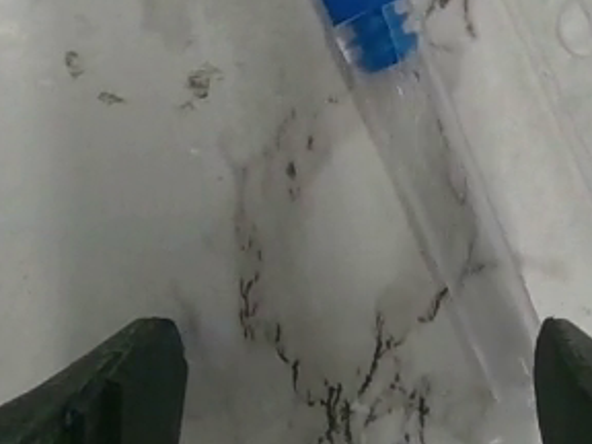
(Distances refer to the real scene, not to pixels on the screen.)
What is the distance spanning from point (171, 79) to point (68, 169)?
0.023 meters

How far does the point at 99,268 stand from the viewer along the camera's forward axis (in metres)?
0.155

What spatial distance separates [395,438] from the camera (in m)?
0.162

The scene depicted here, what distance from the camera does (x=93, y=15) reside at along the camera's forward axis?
0.483 ft

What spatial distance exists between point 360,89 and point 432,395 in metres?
0.057

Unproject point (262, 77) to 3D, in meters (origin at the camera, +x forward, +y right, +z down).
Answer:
(0.150, -0.005, -0.024)

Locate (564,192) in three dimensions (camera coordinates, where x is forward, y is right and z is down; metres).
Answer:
(0.154, 0.048, -0.005)

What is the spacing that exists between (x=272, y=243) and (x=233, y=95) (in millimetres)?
26

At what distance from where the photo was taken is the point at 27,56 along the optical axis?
0.148m

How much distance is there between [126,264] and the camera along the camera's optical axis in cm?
15.5

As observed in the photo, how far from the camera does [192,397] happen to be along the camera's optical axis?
0.159m

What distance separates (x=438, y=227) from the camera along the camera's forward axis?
155mm

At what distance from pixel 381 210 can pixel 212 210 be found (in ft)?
0.094

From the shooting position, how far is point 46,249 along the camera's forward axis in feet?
0.505

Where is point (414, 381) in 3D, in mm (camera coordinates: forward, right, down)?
(160, 22, 29)

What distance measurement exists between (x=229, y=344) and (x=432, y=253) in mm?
39

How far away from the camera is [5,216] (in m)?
0.153

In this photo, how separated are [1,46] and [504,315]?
3.79 inches
